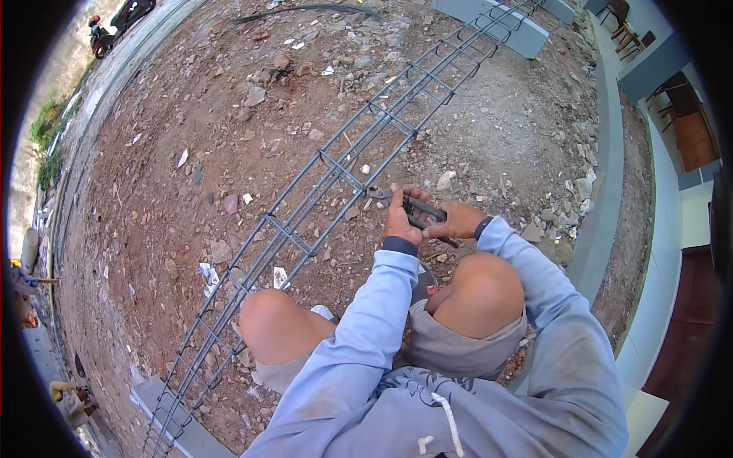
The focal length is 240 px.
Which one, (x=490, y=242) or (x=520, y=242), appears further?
(x=490, y=242)

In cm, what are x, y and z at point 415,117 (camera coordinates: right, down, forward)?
(14.9, -36.1, 70.1)

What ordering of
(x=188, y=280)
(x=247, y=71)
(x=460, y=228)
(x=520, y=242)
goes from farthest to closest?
(x=247, y=71), (x=188, y=280), (x=460, y=228), (x=520, y=242)

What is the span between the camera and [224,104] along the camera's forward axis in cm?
71.2

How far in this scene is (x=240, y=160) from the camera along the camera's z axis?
688mm

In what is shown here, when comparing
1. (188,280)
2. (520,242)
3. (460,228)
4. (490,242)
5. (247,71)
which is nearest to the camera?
(520,242)

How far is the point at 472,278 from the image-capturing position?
264 mm

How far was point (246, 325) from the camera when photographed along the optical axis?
11.00 inches

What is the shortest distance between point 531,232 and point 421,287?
425 millimetres

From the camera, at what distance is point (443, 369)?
32.4 centimetres

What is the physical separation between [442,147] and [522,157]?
303 millimetres

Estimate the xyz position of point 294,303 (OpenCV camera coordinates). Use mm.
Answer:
(-108, 108, 316)

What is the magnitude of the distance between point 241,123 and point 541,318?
3.242ft

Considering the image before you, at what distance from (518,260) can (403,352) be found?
0.307 meters

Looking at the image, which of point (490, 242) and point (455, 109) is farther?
point (455, 109)

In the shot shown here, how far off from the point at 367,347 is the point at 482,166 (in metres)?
0.639

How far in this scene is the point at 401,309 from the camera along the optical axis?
1.156 ft

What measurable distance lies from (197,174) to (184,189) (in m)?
0.081

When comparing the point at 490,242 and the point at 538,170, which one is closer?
the point at 490,242

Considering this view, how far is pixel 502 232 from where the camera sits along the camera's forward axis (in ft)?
1.103

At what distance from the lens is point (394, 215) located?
436 mm

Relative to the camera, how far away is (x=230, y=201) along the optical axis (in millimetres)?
660

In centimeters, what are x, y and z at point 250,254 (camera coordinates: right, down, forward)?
(-36.7, 8.1, 65.8)
